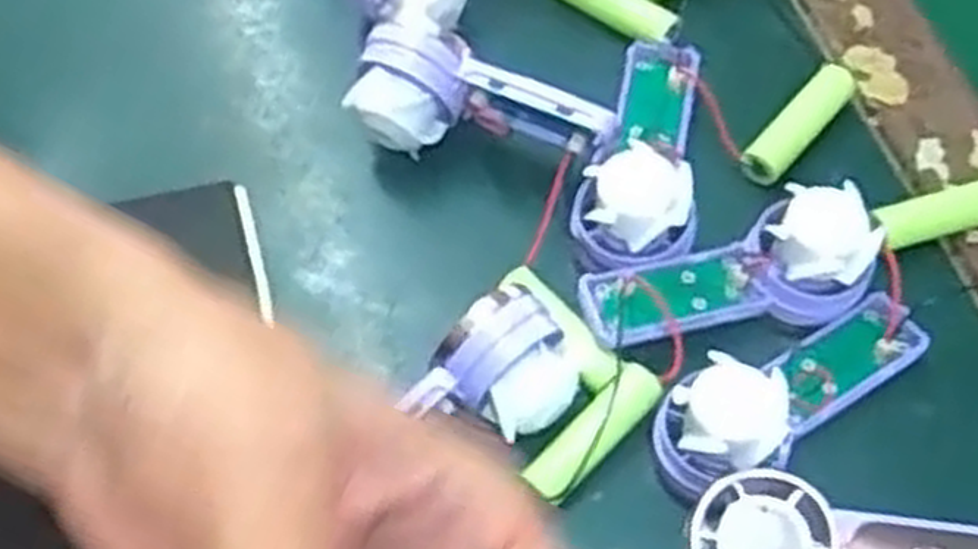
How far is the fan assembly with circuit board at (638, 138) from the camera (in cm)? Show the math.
Opposite edges: (635, 41), (631, 267)
Physical size ~ 7.4 cm
Size in pixels = sqrt((635 - 631)**2 + (267 - 41)**2) = 226 px
Focal length ~ 1180 px
Depth = focal length * physical size / size in pixels = 1180 * 7.4 / 226 = 38.6 cm
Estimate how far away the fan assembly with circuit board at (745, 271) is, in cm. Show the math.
Opposite edges: (616, 348), (876, 249)
Physical size ~ 8.7 cm
Size in pixels = sqrt((876 - 616)**2 + (348 - 249)**2) = 278 px
Depth = focal length * physical size / size in pixels = 1180 * 8.7 / 278 = 36.9 cm
